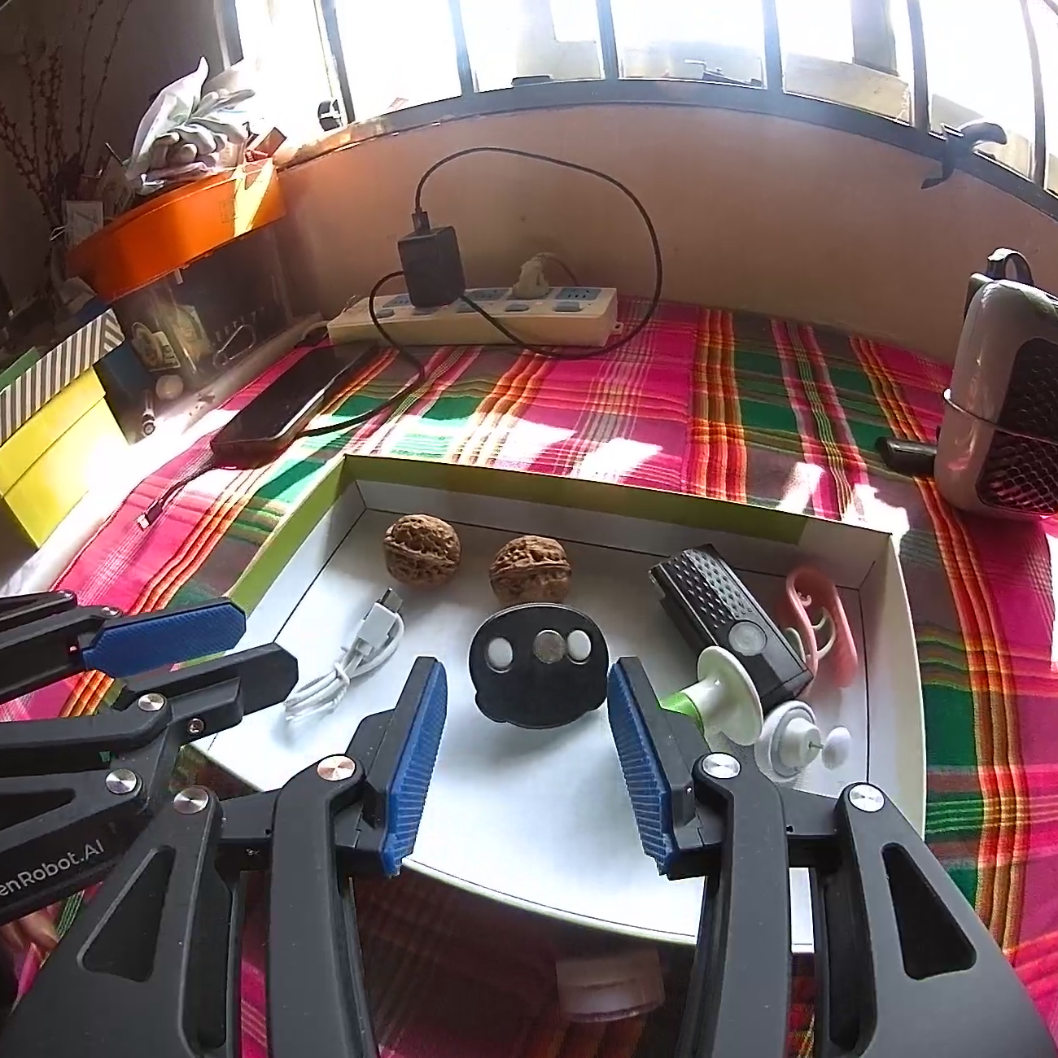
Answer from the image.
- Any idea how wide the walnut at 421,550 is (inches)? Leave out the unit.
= 1.2
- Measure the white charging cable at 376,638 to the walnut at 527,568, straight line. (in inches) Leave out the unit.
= 2.5
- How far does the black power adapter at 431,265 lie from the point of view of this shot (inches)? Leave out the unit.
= 14.5
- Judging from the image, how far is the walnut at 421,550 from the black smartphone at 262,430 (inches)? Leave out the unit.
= 7.6
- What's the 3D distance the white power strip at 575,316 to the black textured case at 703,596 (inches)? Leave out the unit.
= 10.3
